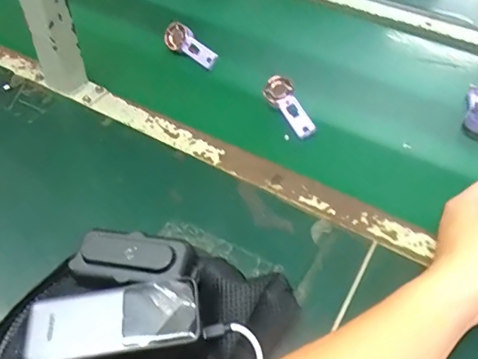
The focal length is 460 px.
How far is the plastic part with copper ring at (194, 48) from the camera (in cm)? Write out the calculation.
Edge pixels: (165, 30), (217, 58)
Physical size ≈ 9.0 cm
Size in the image = √((217 - 165)² + (58 - 30)²) = 59 px
Distance = focal length × physical size / size in the image = 460 × 9.0 / 59 = 70.2 cm
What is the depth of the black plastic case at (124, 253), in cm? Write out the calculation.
Edge pixels: (74, 255), (195, 263)
Physical size ≈ 10.7 cm
Size in the image = √((195 - 74)² + (263 - 255)²) = 121 px
Distance = focal length × physical size / size in the image = 460 × 10.7 / 121 = 40.7 cm
